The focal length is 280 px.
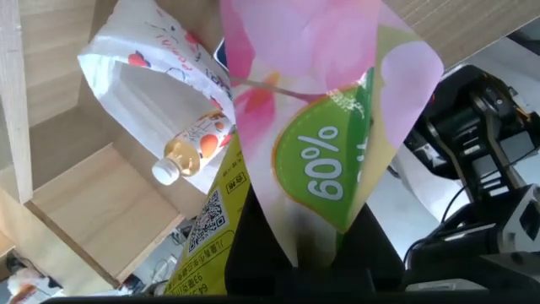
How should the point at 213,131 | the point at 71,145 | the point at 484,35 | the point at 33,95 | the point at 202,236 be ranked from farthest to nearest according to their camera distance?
the point at 71,145
the point at 33,95
the point at 213,131
the point at 484,35
the point at 202,236

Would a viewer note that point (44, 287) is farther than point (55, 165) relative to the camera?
Yes

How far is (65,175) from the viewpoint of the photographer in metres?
0.731

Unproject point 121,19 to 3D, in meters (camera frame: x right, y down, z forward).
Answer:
(-0.208, -0.189, 0.387)

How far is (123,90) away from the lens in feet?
1.633

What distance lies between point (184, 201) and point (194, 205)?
0.136 feet

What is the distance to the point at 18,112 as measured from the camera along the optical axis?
352 millimetres

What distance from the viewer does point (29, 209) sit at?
664mm

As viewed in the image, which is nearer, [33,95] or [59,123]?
[33,95]

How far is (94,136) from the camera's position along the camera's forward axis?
79.2 cm

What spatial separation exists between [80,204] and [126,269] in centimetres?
21.3

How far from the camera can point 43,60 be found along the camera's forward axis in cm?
55.0

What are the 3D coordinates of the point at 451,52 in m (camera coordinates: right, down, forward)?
(0.208, -0.114, 0.309)

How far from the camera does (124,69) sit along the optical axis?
497mm

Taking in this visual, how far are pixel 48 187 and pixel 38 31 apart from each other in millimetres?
405

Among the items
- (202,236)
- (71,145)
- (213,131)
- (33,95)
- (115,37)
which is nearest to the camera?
(202,236)

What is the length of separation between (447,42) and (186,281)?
352 mm

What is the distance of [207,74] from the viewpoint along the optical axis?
0.414m

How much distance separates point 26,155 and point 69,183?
0.295 metres

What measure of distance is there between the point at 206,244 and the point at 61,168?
797mm

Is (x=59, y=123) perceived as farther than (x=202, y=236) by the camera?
Yes

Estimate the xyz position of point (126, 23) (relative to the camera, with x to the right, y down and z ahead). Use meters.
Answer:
(-0.201, -0.184, 0.387)

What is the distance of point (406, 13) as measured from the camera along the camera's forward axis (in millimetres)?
309
